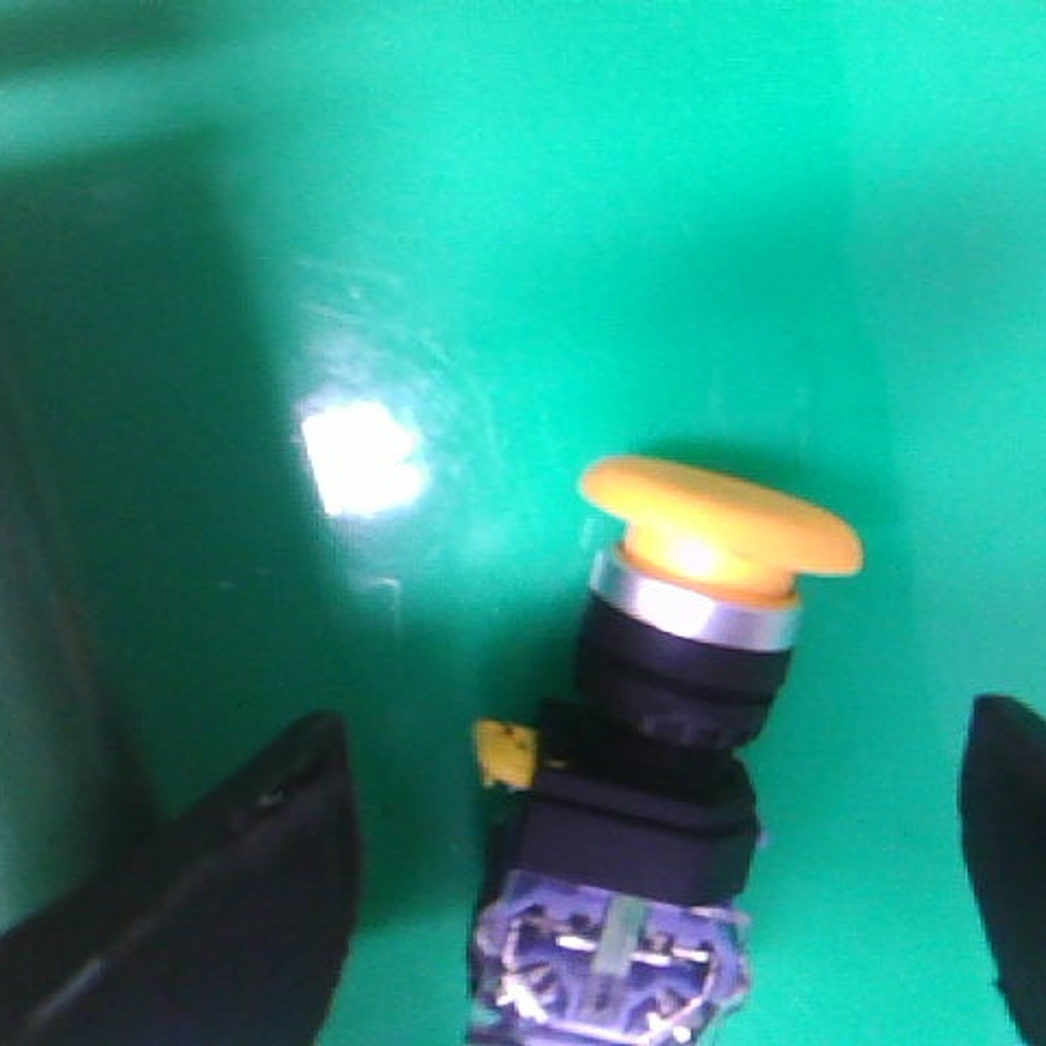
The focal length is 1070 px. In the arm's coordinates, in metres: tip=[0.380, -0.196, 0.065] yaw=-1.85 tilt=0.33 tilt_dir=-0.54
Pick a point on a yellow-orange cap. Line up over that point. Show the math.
Yellow-orange cap: at (735, 539)
Spot straight below the gripper: (675, 789)
Error right in the picture ≈ 0.008 m
Error up in the picture ≈ 0.028 m
Picture right, in the arm's axes = (cos(yaw), sin(yaw)) = (cos(-1.85), sin(-1.85)) = (-0.276, -0.961)
Picture up, in the arm's axes = (-sin(yaw), cos(yaw)) = (0.961, -0.276)
Move = error right · picture right + error up · picture up = 0.008 · (-0.276, -0.961) + 0.028 · (0.961, -0.276) = (0.025, -0.015) m
Target = tip + move = (0.380, -0.196) + (0.025, -0.015) = (0.405, -0.211) m
Distance to move = √(0.025² + (-0.015)²) = 0.029 m
Lined up to begin with (within 0.02 m)? 0.029 ≥ 0.02, so no
